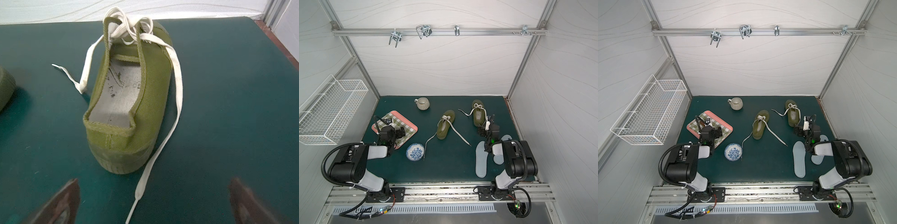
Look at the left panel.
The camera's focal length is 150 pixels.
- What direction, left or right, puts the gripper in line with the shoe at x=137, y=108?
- left
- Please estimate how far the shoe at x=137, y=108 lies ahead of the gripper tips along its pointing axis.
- 7.4 centimetres
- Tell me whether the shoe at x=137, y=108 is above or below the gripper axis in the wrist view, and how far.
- 1.2 centimetres up
